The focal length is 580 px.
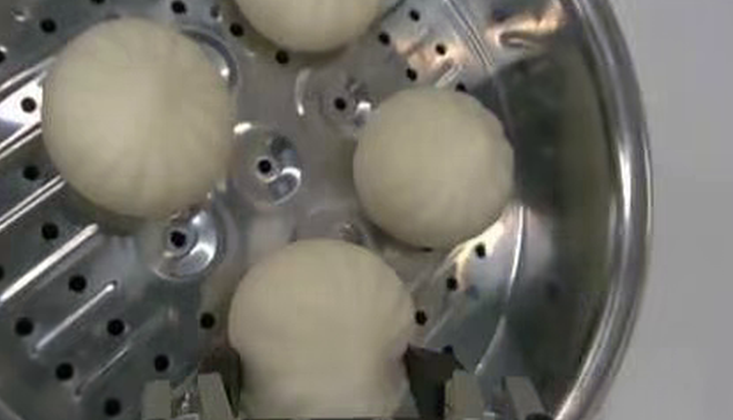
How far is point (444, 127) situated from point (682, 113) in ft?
0.945

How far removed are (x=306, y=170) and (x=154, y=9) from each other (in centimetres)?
9.9

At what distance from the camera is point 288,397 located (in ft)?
0.722

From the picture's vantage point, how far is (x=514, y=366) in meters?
0.281

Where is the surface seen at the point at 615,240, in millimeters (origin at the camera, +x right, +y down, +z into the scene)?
(106, 14, 262)

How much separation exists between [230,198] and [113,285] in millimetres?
61

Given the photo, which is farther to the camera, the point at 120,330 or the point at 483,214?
the point at 483,214

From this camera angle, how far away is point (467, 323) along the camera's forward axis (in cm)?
28.7

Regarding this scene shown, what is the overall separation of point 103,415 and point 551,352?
18.9cm

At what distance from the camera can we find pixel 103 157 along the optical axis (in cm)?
20.0

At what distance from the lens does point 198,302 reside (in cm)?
23.8

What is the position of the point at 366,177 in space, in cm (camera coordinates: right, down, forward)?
(-0.1, -1.5, 26.6)

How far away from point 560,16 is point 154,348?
237mm

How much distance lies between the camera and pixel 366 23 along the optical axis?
0.905 ft

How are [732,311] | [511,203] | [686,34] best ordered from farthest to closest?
1. [686,34]
2. [732,311]
3. [511,203]

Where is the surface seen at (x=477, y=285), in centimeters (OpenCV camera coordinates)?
(5.4, 3.7, 29.3)

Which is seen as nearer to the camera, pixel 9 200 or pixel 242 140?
pixel 9 200

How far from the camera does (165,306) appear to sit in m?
0.231

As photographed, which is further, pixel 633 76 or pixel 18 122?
pixel 633 76

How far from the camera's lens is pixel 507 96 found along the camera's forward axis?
0.310m

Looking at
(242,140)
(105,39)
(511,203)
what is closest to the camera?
(105,39)

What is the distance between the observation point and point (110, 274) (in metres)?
0.224

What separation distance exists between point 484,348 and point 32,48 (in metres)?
0.244
